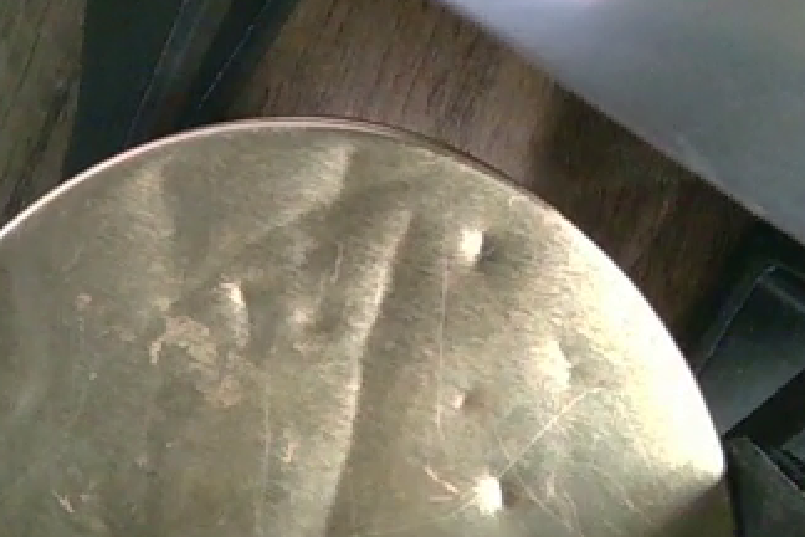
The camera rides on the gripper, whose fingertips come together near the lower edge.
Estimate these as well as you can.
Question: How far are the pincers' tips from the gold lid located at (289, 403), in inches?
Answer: Around 0.6 inches

